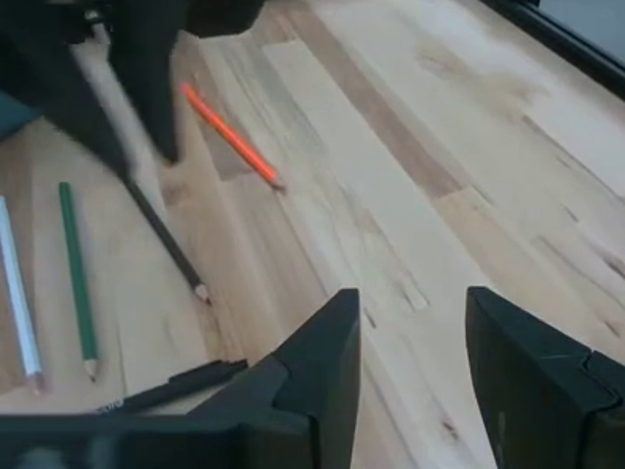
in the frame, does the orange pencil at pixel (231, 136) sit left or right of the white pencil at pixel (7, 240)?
right
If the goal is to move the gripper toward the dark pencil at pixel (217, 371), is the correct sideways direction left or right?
left
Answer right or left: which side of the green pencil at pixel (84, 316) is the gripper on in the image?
right
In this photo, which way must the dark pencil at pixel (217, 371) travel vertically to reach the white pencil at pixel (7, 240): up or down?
up
